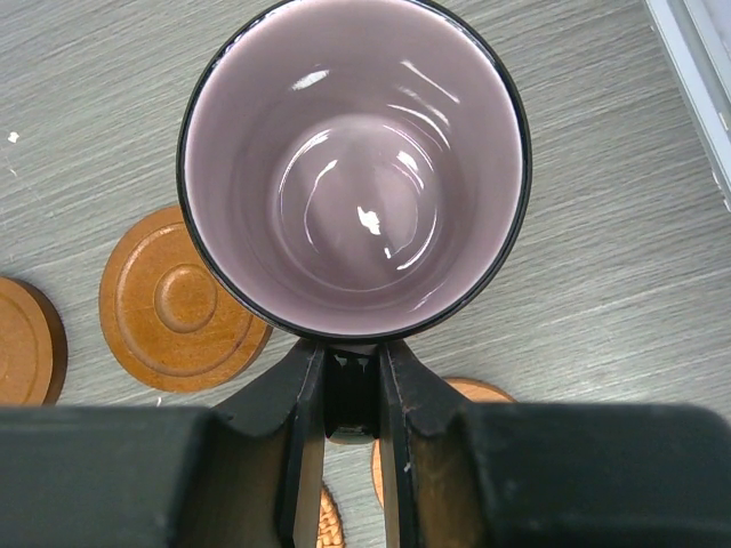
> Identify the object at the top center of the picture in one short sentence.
It is a cup with a glossy purple-grey inside and a dark rim.
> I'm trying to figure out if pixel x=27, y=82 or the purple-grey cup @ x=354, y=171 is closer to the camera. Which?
purple-grey cup @ x=354, y=171
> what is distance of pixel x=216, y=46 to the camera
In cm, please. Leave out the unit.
28.0
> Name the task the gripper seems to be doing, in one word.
Grasping
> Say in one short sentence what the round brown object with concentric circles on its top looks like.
It looks like a round wooden coaster or saucer.
